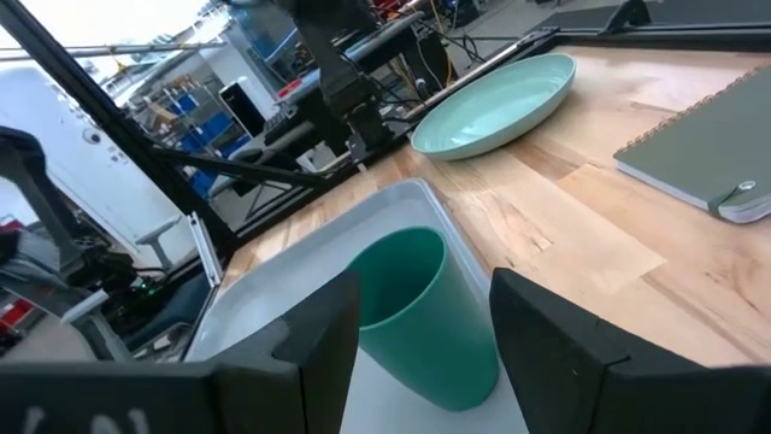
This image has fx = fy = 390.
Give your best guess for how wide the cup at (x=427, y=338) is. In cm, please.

Approximately 7.0 centimeters.

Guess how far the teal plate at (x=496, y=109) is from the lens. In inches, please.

Approximately 24.4 inches.

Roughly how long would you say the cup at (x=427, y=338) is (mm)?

Approximately 123 millimeters.

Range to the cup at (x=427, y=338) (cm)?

Approximately 20.9 centimeters.

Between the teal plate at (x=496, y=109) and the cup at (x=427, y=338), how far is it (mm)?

Approximately 499 millimeters.

